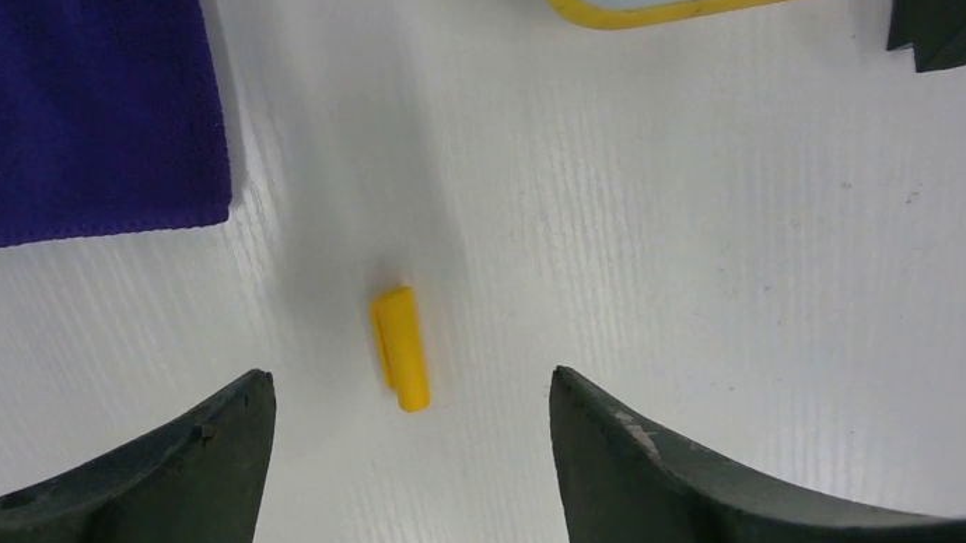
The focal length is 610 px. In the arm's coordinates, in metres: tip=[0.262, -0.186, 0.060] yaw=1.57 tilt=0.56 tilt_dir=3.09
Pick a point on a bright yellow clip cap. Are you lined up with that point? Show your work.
Bright yellow clip cap: at (392, 309)
Where the gripper would land: (405, 317)
Error right in the image ~ -0.004 m
Error up in the image ~ 0.003 m
Image right, in the arm's axes = (cos(yaw), sin(yaw)) = (cos(1.57), sin(1.57)) = (0.001, 1.000)
Image up, in the arm's axes = (-sin(yaw), cos(yaw)) = (-1.000, 0.001)
Move = error right * image right + error up * image up = -0.004 * (0.001, 1.000) + 0.003 * (-1.000, 0.001) = (-0.003, -0.004) m
Target = tip + move = (0.262, -0.186) + (-0.003, -0.004) = (0.259, -0.190) m
Length of the move = sqrt((-0.003)**2 + (-0.004)**2) = 0.005 m
Lined up (within 0.02 m)? 0.005 < 0.02, so yes
